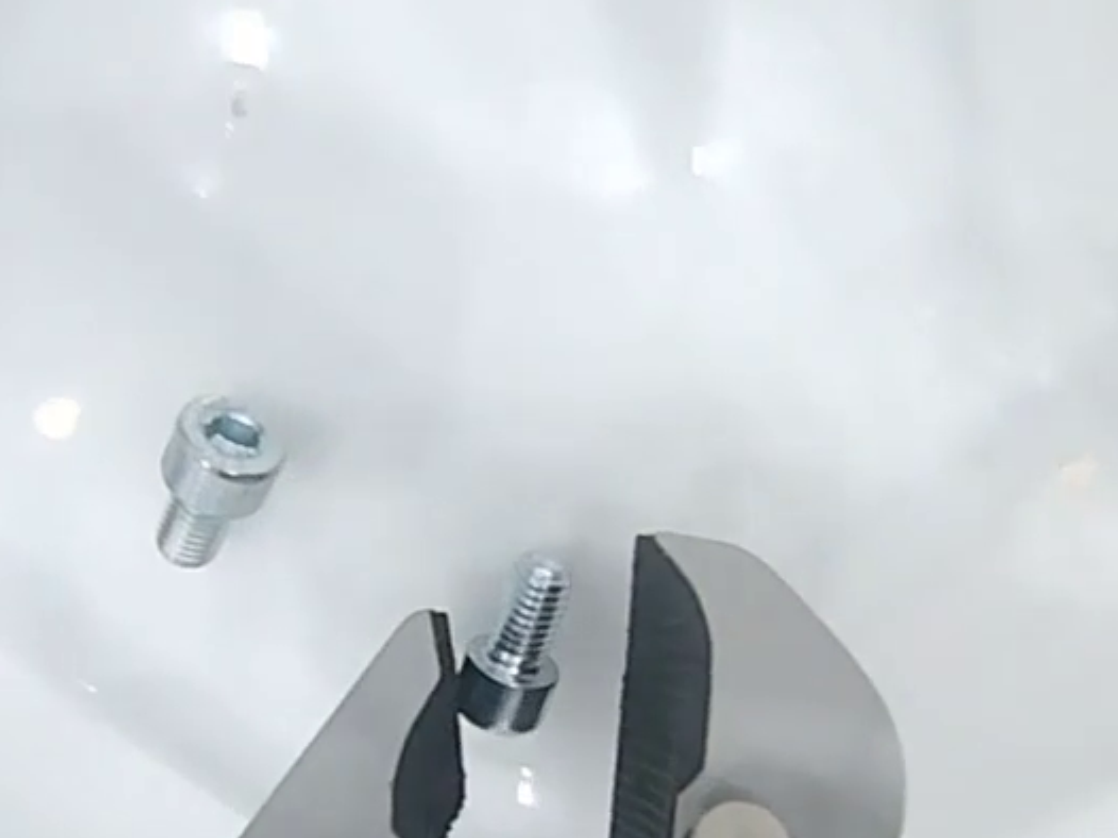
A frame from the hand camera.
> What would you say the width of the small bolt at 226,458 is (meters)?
Approximately 0.013 m
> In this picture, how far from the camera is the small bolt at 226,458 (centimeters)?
Approximately 13.1 cm
